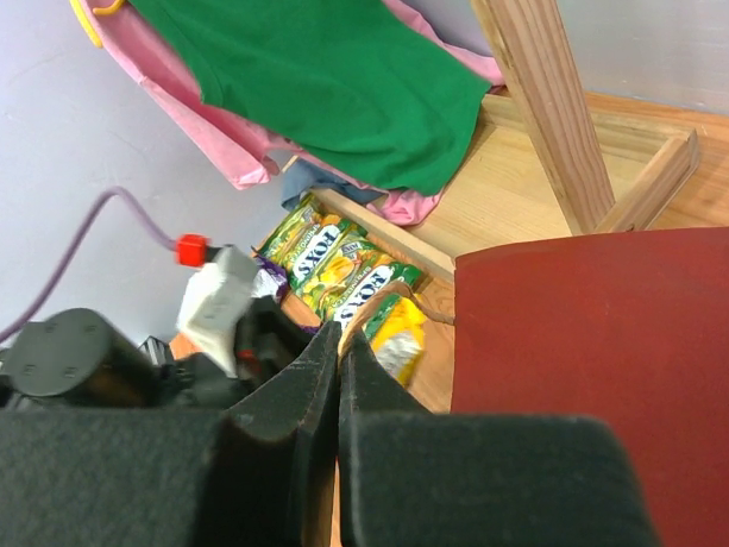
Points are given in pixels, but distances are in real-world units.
The distance of point (x=247, y=266) from point (x=220, y=90) is about 0.328 m.
Of point (x=394, y=93) and point (x=220, y=90), the camera is farther from point (x=394, y=93).
The camera is separated from point (x=16, y=296) by 0.740 m.
Point (x=89, y=375) appears at a camera distance of 0.256 m.
